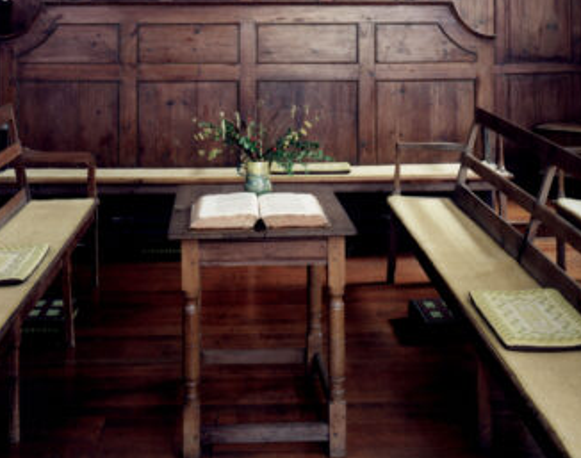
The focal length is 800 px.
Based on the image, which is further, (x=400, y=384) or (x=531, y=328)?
(x=400, y=384)

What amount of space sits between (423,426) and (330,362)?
1.66 ft

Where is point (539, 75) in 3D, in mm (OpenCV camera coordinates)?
(2240, -1387, 7222)

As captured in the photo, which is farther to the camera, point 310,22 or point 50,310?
point 310,22

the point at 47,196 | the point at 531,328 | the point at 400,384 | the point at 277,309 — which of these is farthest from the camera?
the point at 47,196

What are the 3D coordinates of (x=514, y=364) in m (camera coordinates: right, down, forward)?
(0.64, 0.38, 2.37)

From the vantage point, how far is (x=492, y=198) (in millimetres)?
5340

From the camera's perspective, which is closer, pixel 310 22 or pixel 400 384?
pixel 400 384

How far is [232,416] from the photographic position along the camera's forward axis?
3124 millimetres

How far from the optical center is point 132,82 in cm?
531

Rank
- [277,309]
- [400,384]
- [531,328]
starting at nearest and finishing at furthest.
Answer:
1. [531,328]
2. [400,384]
3. [277,309]

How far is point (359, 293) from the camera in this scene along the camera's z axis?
455 centimetres

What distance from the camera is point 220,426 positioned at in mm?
2874

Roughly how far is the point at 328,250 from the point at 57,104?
3140 mm

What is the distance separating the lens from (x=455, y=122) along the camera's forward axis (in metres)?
5.43

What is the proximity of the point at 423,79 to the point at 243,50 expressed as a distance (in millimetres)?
1235

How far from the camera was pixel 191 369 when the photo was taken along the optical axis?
281cm

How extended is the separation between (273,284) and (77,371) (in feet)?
4.72

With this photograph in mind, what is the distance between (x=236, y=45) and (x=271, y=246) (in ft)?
9.48

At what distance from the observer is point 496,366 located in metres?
2.46

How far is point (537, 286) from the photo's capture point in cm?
304

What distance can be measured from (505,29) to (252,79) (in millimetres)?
2929

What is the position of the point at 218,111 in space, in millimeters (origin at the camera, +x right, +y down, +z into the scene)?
(-493, -802, 5400)
